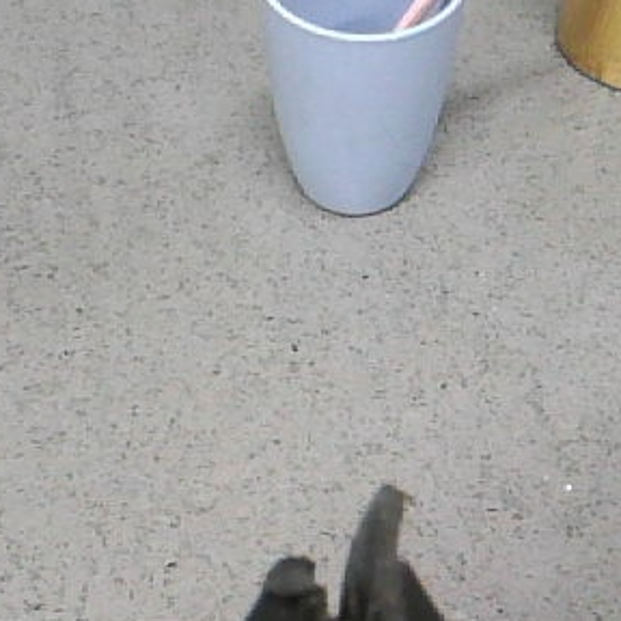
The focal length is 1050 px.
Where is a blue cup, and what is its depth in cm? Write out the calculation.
Location: (359, 85)
Opposite edges: (270, 70), (449, 70)
Apparent size = 449 − 270 = 179 px
Actual size ≈ 6.8 cm
Distance from the camera = focal length × actual size ÷ apparent size = 1050 × 6.8 ÷ 179 = 39.9 cm
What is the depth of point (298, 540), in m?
0.38
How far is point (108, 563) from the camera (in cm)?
37.3
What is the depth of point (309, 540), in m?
0.38
